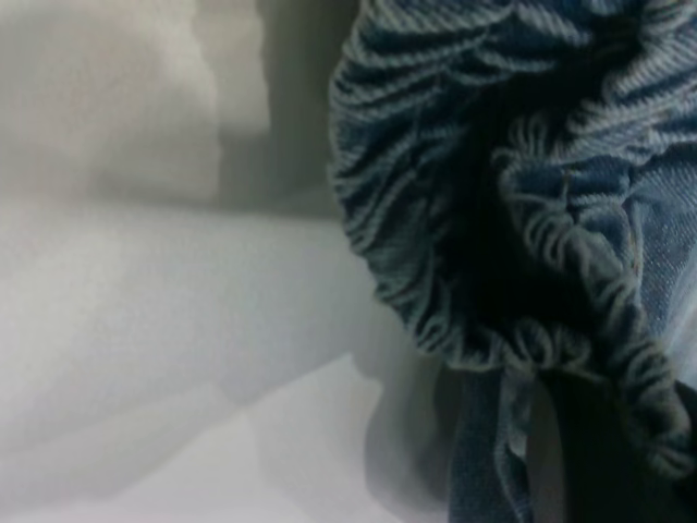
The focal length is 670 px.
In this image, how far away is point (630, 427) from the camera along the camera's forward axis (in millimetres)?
105

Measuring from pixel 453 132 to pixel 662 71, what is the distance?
3.2cm

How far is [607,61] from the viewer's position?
3.96 inches

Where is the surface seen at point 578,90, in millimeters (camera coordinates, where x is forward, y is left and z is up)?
(102, -34, 27)

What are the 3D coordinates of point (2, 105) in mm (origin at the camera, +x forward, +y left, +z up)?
(71, 37, 17)

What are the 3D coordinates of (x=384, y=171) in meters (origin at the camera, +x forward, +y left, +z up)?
(0.103, -0.004, 0.015)

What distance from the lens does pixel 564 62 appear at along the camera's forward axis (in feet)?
0.332

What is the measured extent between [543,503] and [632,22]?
0.259 ft

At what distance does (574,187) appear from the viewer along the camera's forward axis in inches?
4.32

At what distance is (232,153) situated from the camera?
0.092 metres

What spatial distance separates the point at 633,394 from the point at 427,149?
50 millimetres

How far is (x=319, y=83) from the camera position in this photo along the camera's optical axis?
97mm

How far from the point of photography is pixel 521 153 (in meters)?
0.106

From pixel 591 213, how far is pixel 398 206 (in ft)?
0.109

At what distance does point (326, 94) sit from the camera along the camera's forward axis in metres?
0.098

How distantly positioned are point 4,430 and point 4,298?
2.1 cm

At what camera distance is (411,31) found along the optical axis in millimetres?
90

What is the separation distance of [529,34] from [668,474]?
0.066 meters
